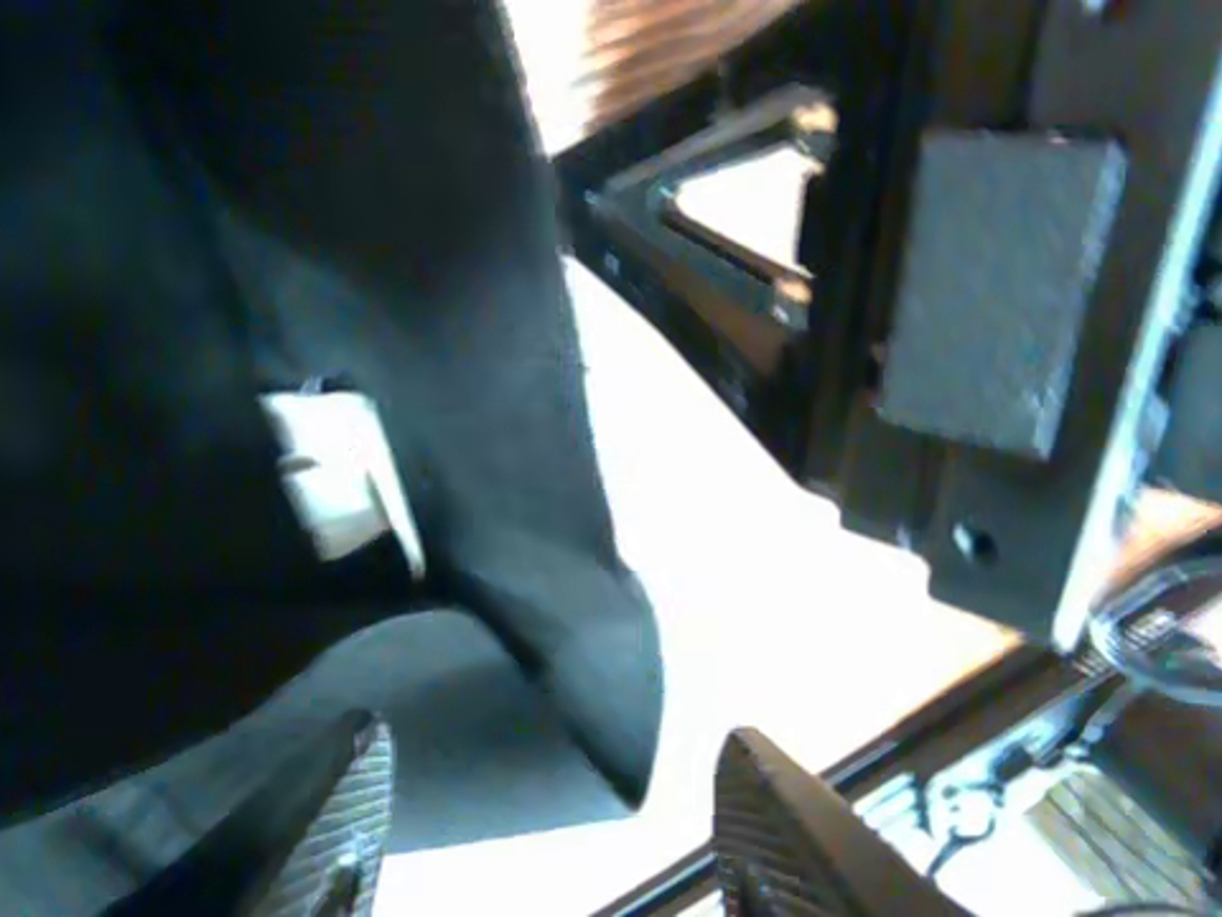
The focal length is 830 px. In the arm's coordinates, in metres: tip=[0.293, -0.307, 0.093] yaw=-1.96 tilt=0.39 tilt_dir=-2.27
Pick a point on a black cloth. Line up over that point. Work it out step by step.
Black cloth: pixel (115, 212)
Going straight down, the gripper lands at: (390, 399)
Gap right in the image ≈ -0.041 m
Gap up in the image ≈ 0.039 m
Image right, in the arm's axes = (cos(yaw), sin(yaw)) = (cos(-1.96), sin(-1.96)) = (-0.379, -0.925)
Image up, in the arm's axes = (-sin(yaw), cos(yaw)) = (0.925, -0.379)
Move = gap right * image right + gap up * image up = -0.041 * (-0.379, -0.925) + 0.039 * (0.925, -0.379) = (0.052, 0.023) m
Goal = tip + move = (0.293, -0.307) + (0.052, 0.023) = (0.345, -0.284) m
Length of the move = sqrt(0.052^2 + 0.023^2) = 0.057 m
Lined up to begin with (within 0.02 m)? 0.057 >= 0.02, so no
